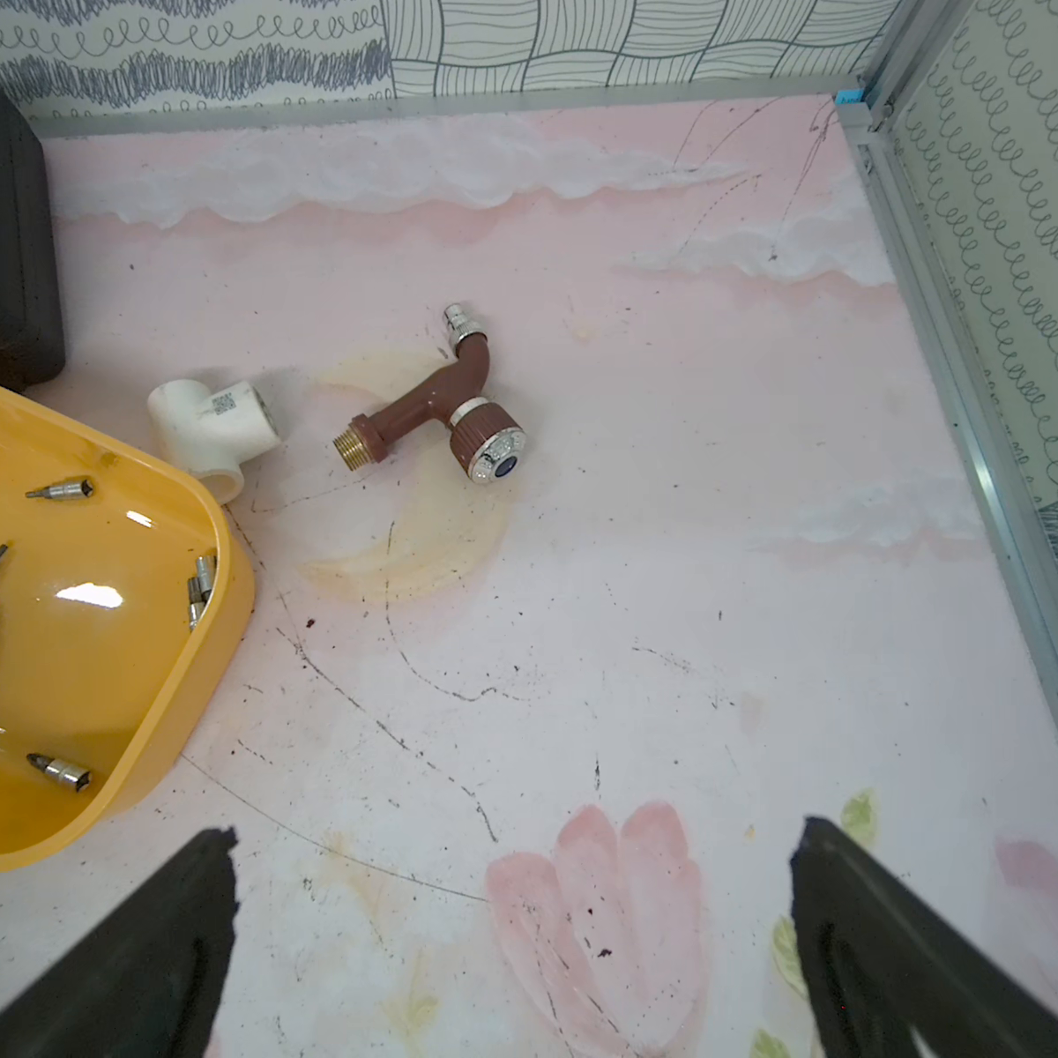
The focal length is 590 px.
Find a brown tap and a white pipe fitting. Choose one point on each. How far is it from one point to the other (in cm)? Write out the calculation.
Brown tap: pixel (489, 443), depth ≈ 31.3 cm
White pipe fitting: pixel (212, 428), depth ≈ 31.4 cm
Difference across the image ≈ 14.7 cm
Depth difference = 31.4 − 31.3 = 0.1 cm
Straight-line distance = √(difference across the image² + depth difference²) = √(14.7² + 0.1²) = 14.7 cm
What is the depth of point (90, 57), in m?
0.409
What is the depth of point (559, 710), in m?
0.309
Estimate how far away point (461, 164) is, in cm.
42.0
